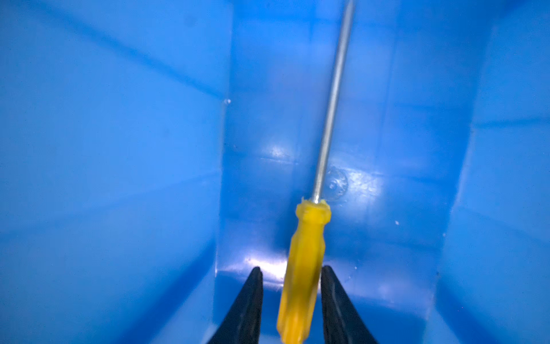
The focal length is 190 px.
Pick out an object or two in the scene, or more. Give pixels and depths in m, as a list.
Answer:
- bin floor (387, 208): 0.103 m
- screwdriver (306, 253): 0.089 m

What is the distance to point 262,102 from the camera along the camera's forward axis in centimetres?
10.1

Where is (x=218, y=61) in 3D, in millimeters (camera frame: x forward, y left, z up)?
(90, 31, 46)

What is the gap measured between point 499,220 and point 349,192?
6.0cm

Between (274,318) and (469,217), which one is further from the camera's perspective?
(274,318)

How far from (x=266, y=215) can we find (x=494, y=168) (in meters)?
0.108

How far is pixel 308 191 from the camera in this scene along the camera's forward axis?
0.349 ft

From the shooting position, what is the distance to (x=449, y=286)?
10.0cm

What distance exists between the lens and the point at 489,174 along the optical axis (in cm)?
8.6

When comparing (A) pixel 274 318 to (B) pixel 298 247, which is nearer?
(B) pixel 298 247

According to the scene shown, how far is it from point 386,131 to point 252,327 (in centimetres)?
10.0

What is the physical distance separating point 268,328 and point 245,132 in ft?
0.369

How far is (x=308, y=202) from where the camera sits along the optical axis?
0.095 metres

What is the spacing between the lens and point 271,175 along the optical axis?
0.107 meters

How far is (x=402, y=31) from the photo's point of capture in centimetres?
9.1

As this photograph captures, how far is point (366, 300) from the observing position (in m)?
0.112

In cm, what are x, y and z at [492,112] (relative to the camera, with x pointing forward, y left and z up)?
(8.7, -9.4, 2.3)
